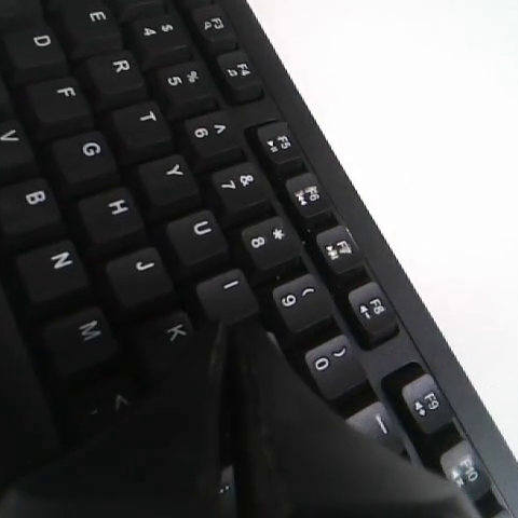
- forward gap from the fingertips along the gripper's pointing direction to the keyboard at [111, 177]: 0.045 metres
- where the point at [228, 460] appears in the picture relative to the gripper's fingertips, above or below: Below
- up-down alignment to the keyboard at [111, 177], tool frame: Up 0.037 metres
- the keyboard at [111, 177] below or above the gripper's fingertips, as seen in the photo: Above
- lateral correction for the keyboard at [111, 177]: Left 0.032 metres
